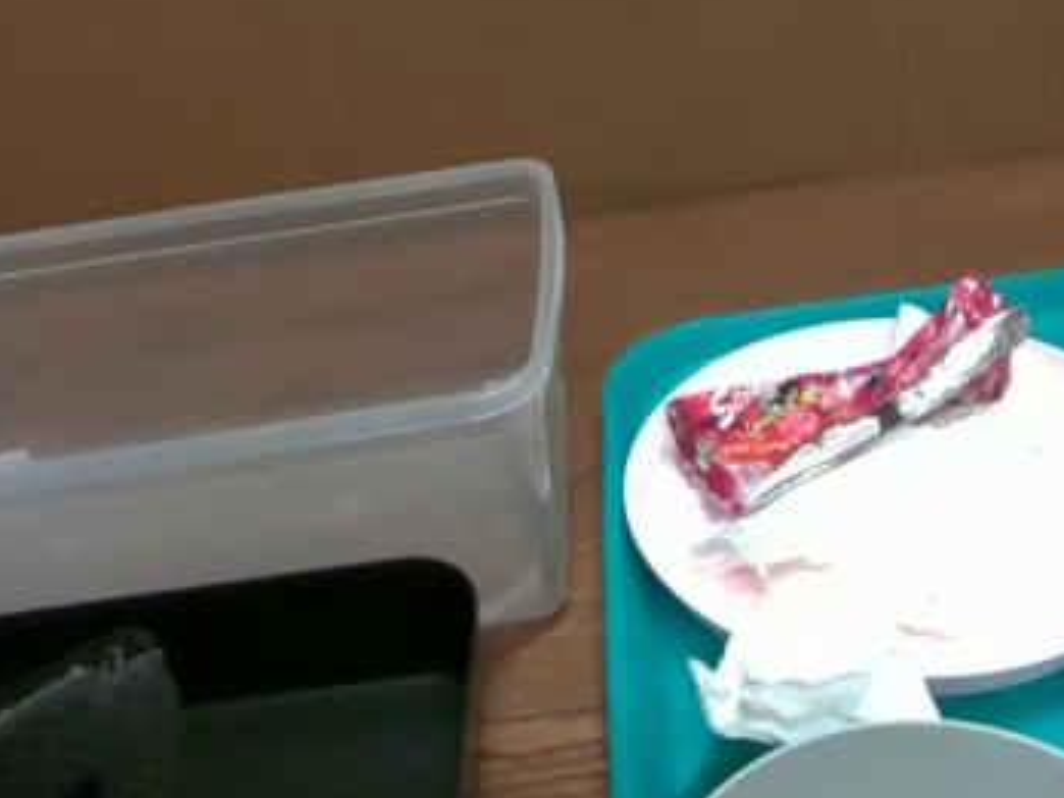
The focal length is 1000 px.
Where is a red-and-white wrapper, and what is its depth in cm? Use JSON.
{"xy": [750, 426], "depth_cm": 35.4}
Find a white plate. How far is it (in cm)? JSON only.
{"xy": [1062, 466], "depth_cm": 34.7}
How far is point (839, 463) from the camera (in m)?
0.350
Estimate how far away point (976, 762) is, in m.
0.217
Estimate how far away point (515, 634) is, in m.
0.327
